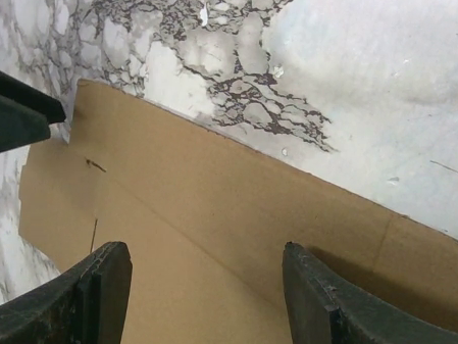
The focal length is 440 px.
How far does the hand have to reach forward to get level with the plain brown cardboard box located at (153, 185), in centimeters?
6.4 centimeters
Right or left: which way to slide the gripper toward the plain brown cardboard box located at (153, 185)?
Left
